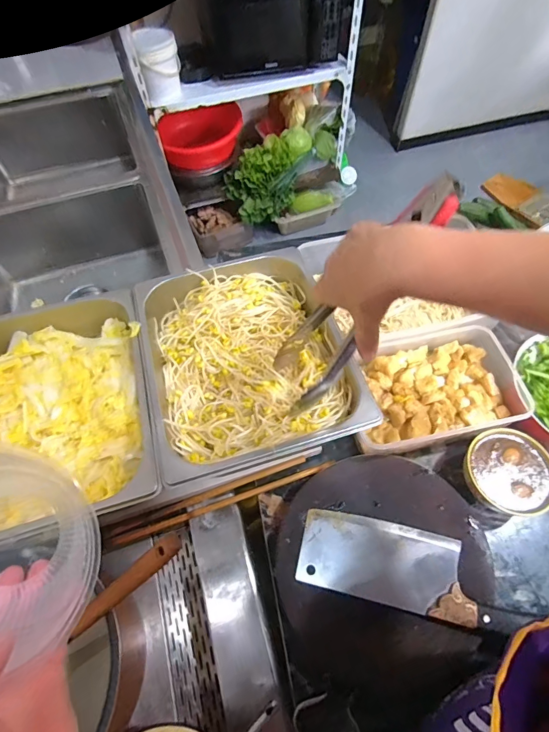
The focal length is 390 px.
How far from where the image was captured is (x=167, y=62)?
137.4cm

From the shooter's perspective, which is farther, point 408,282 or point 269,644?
point 269,644

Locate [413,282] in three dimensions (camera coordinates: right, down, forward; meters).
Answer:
(0.097, -0.059, 0.269)

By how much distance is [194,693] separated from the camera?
45.5cm

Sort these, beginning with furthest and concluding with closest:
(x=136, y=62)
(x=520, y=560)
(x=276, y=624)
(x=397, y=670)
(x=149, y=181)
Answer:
(x=136, y=62) → (x=149, y=181) → (x=520, y=560) → (x=276, y=624) → (x=397, y=670)

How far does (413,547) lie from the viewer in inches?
17.56

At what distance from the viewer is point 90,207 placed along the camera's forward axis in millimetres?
988

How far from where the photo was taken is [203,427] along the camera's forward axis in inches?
18.82

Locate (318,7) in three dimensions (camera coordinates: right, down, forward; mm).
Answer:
(155, -1277, 1372)

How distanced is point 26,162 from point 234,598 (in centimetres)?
138.8

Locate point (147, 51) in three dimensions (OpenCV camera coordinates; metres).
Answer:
(-0.436, -1.078, 1.318)

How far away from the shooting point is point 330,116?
1736 mm

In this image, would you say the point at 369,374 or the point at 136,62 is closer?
the point at 369,374

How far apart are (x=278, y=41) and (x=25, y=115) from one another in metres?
0.99

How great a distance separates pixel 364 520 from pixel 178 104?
5.220 ft

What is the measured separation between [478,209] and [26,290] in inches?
41.09

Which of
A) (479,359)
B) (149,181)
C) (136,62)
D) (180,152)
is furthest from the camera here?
(180,152)

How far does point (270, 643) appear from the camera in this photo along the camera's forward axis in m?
0.43

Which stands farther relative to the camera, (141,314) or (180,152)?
(180,152)

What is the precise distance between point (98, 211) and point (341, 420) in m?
0.89

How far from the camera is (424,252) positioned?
0.848ft

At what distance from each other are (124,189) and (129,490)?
867mm

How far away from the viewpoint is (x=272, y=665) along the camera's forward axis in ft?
1.37
